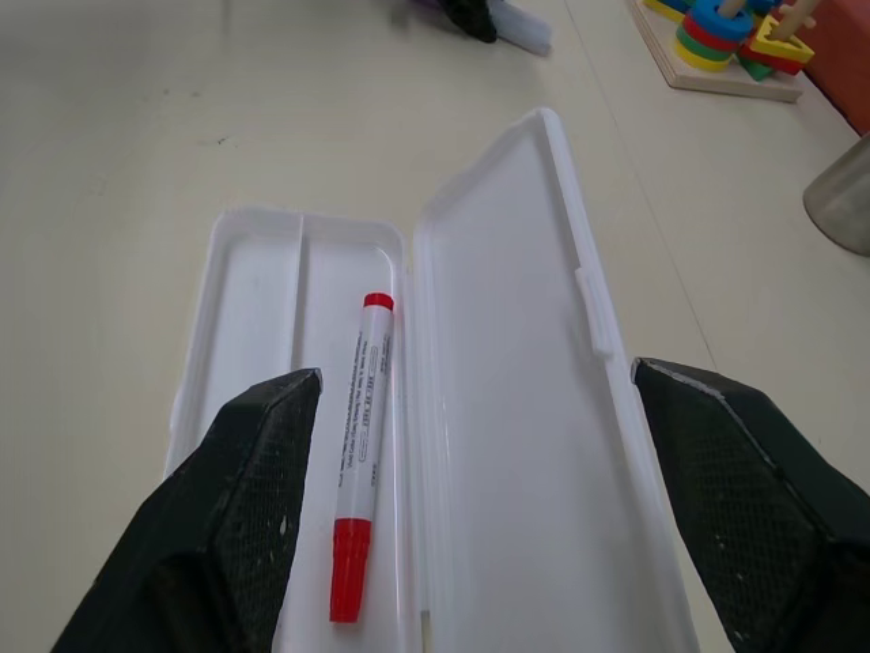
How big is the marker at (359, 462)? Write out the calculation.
Physical size ≈ 13.0 cm
Endpoints: (342, 622), (379, 293)
Size in the image = √((379 − 342)² + (622 − 293)²) = 331 px
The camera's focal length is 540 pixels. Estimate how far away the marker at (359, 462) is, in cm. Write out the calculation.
Distance = focal length × physical size / size in the image = 540 × 13.0 / 331 = 21.2 cm
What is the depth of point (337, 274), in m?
0.249
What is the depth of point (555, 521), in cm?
14.5
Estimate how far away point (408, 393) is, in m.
0.226
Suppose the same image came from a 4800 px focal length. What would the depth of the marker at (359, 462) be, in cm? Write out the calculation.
Distance = focal length × physical size / size in the image = 4800 × 13.0 / 331 = 188.5 cm
